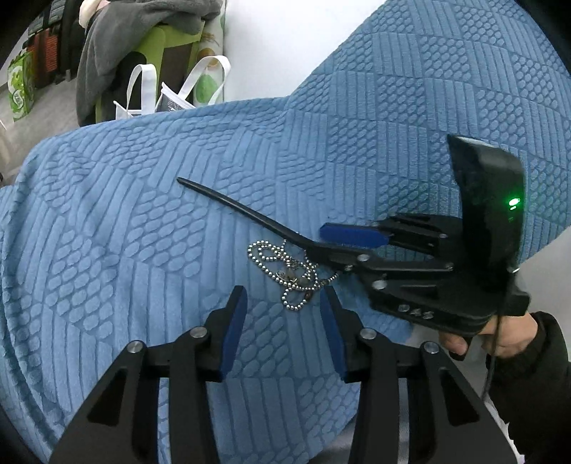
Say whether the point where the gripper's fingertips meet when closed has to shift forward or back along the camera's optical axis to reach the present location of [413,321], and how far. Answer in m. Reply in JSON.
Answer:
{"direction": "back", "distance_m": 0.030}

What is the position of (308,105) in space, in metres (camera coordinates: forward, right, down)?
(0.249, 0.033, -0.170)

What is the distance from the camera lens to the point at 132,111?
0.31m

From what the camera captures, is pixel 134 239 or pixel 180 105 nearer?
pixel 134 239

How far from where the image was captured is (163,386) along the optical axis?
9.3 centimetres

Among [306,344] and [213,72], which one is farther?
[213,72]

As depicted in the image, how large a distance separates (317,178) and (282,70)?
338 mm

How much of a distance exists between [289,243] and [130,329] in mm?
139

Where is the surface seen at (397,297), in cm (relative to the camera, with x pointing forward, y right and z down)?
(10.8, 6.4, 3.4)

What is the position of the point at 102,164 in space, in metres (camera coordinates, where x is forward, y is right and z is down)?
(0.132, -0.153, -0.060)

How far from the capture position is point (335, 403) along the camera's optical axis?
13.5 centimetres

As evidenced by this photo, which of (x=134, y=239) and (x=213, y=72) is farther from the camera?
(x=213, y=72)

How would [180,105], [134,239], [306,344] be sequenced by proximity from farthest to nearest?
[180,105] > [306,344] > [134,239]

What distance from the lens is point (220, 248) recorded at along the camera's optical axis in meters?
0.16

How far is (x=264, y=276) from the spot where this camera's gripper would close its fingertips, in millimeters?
36

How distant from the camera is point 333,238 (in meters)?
0.19

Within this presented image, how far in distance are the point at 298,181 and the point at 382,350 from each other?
0.647 feet

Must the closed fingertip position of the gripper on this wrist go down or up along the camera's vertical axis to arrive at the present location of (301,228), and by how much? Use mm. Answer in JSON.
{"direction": "up", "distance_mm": 41}

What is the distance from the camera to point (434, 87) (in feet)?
0.51

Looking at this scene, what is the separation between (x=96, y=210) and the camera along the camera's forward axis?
0.383 feet

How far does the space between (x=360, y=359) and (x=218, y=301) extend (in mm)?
101

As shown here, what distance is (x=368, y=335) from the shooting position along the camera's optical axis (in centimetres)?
7.4

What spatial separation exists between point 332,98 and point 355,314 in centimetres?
24.9

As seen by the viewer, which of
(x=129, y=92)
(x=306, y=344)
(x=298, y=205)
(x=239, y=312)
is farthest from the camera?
(x=129, y=92)

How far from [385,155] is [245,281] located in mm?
202

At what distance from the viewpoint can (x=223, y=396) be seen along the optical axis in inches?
4.24

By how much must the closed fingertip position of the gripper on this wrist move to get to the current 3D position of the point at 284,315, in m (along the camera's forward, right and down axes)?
(0.025, 0.001, 0.024)
